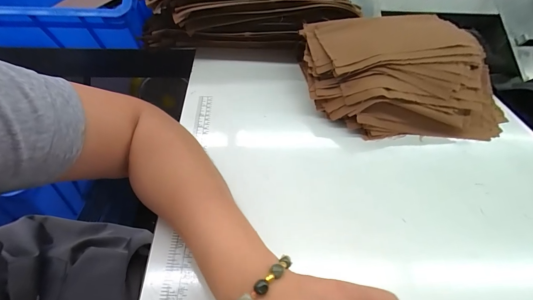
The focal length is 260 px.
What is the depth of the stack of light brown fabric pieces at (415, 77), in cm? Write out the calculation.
Endpoints: (303, 74), (489, 74)
True size ≈ 29.4 cm
Apparent size = 489 - 303 = 186 px
Distance from the camera = focal length * true size / apparent size = 260 * 29.4 / 186 = 41.1 cm
